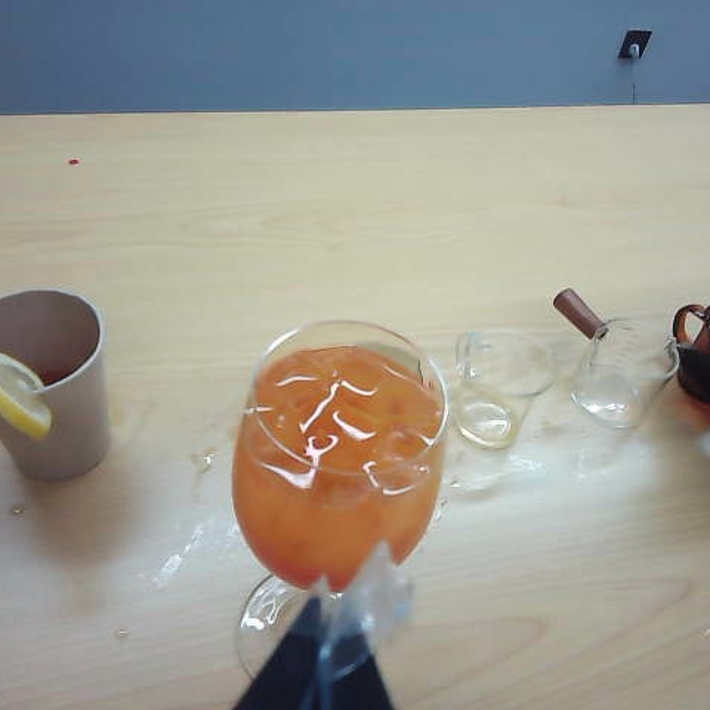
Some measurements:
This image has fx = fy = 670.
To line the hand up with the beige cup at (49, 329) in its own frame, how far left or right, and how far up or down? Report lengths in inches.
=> left by 7.4 / down by 3.6
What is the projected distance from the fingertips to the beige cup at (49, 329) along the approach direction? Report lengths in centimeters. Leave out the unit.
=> 27.7
